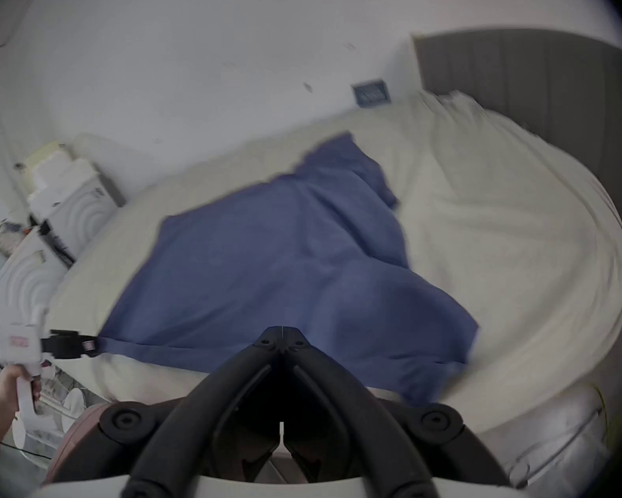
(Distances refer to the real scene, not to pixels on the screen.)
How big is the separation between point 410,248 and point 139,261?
2.117ft

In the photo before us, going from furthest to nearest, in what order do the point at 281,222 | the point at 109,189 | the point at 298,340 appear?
the point at 109,189
the point at 281,222
the point at 298,340

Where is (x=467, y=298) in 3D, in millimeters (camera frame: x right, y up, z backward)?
(181, -59, -216)

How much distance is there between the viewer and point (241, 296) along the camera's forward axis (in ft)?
1.01

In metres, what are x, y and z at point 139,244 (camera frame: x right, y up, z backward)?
(-0.544, 0.005, -0.575)

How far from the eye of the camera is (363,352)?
0.697 feet

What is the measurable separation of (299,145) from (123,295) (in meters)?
0.70

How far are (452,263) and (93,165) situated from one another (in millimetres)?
2166

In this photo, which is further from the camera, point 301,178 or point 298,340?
point 301,178

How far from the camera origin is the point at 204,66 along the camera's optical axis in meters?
0.81

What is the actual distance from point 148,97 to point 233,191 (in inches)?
41.99

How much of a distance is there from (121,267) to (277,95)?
1.05m

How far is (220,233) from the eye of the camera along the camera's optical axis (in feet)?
1.47

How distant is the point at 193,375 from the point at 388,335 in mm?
246

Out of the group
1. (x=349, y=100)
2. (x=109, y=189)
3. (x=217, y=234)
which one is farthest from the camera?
(x=109, y=189)

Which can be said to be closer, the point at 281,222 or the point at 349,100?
the point at 281,222

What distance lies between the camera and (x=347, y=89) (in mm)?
945

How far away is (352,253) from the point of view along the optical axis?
291 millimetres

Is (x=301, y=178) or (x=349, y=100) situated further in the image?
(x=349, y=100)

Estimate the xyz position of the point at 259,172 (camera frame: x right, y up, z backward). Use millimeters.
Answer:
(-155, 234, -647)

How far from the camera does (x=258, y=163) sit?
0.72m

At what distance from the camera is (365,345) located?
0.22 meters

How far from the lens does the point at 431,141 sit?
17.75 inches
